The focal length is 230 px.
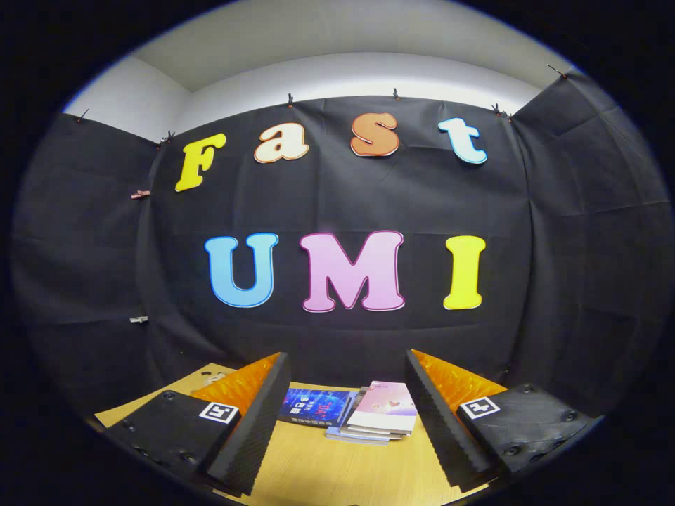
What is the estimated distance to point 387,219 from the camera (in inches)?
32.34

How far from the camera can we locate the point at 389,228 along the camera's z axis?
2.686 feet

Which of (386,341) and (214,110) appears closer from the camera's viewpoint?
(386,341)

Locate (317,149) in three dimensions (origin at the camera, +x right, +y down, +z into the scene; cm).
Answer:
(-8.6, -49.1, 86.3)

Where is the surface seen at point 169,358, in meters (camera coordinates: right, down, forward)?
(-0.919, 0.635, 0.869)

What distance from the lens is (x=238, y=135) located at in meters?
0.923

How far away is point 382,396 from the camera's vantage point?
20.08 inches

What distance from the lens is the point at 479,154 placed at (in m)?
0.787

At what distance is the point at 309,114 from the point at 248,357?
127.9cm

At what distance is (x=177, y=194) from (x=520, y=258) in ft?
5.442

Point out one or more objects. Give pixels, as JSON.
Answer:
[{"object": "wooden desk", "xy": [313, 471]}]

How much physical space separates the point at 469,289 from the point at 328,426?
0.734 m

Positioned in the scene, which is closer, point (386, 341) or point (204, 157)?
point (386, 341)

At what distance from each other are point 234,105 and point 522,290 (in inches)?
70.88

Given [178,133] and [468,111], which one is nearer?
[468,111]

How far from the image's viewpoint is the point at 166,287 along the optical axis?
95.8cm

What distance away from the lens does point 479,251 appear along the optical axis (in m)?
0.778

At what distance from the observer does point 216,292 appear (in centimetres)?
89.6
